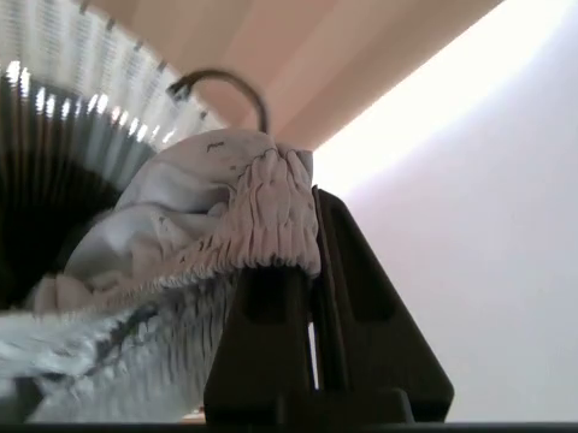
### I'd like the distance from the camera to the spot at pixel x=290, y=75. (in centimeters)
It's 77.6 centimetres away.

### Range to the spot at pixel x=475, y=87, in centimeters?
I'd say 66.4 centimetres.

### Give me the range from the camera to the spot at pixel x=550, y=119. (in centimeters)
57.8 centimetres from the camera.

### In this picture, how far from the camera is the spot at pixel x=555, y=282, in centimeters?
Close to 56.0 centimetres.

